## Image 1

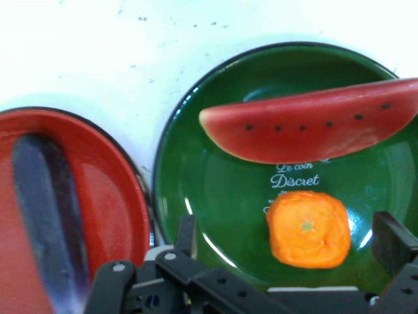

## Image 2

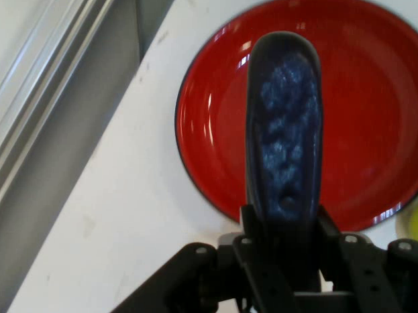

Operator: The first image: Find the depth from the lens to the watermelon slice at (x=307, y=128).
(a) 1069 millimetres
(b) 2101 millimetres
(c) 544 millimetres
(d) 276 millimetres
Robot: (d)
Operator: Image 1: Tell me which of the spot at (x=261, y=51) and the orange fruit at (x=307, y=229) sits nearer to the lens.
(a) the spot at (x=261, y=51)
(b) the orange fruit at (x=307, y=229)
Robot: (b)
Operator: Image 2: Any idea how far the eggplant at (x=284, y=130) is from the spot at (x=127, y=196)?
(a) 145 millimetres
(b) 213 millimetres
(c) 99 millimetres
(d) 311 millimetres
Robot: (d)
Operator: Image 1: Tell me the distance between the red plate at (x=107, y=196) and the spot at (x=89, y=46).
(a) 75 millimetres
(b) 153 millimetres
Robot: (b)
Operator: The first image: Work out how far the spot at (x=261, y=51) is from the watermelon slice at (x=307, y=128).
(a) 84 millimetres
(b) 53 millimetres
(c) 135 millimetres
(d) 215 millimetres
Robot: (a)
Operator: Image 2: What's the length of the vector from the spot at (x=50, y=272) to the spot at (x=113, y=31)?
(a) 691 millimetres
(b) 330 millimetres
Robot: (b)
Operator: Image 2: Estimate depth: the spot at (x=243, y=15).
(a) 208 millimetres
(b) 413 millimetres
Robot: (b)
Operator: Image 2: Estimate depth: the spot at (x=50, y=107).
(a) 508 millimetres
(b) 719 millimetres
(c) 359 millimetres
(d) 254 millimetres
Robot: (a)
